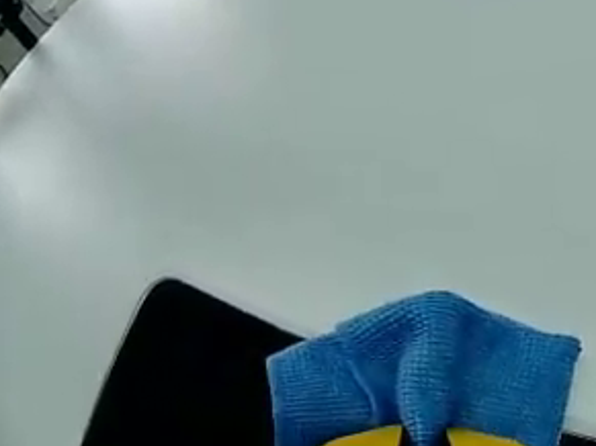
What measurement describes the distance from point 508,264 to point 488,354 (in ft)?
0.154

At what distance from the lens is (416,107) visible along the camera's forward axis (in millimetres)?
197

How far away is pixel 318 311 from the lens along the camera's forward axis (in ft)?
0.534

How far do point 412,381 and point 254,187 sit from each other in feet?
0.421

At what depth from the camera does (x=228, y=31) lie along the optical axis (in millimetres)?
309

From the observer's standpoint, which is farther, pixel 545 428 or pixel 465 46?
pixel 465 46

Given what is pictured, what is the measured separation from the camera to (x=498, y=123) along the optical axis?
17.4 cm

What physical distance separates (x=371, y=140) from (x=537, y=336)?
4.71 inches

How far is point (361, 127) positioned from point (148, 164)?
0.136m

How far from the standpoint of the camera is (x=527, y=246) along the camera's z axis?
0.142 m

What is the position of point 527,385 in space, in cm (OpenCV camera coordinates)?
(6.2, 4.6, 10.2)

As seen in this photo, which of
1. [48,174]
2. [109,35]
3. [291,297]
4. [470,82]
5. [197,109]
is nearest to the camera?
[291,297]

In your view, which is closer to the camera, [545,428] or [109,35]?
[545,428]

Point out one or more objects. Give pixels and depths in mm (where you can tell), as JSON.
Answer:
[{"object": "blue cleaning cloth", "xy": [422, 365], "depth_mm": 109}, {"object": "mirror", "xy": [183, 395]}, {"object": "white bench", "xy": [541, 109], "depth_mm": 169}]

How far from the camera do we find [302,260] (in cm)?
17.8

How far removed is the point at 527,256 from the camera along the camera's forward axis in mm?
140

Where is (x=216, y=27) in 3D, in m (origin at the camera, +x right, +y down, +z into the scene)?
(-0.073, -0.157, 0.322)

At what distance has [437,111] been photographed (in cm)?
19.1
